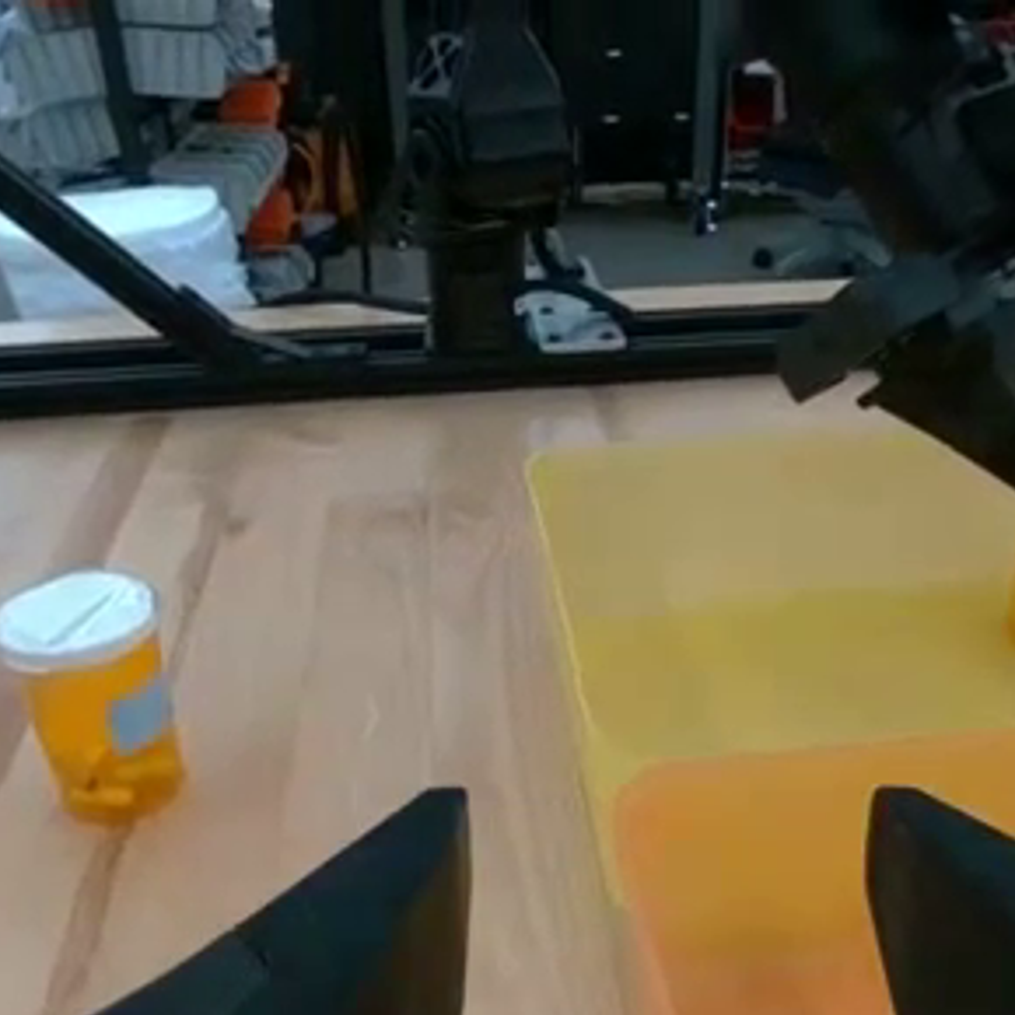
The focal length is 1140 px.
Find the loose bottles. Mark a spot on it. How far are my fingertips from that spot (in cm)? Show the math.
Where the fingertips would meet: at (668, 829), depth ≈ 10.9 cm
Loose bottles: at (92, 691), depth ≈ 32.3 cm
Ahead = object depth - fingertip depth = 32.3 - 10.9 = 21.4 cm
Right of the fingertips ≈ -14.4 cm
Down from the fingertips ≈ -0.3 cm
Total distance = √(ahead² + right² + down²) = √(21.4² + (-14.4)² + (-0.3)²) = 25.8 cm
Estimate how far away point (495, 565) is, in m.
0.481
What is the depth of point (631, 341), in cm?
66.3
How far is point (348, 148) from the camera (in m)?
3.260
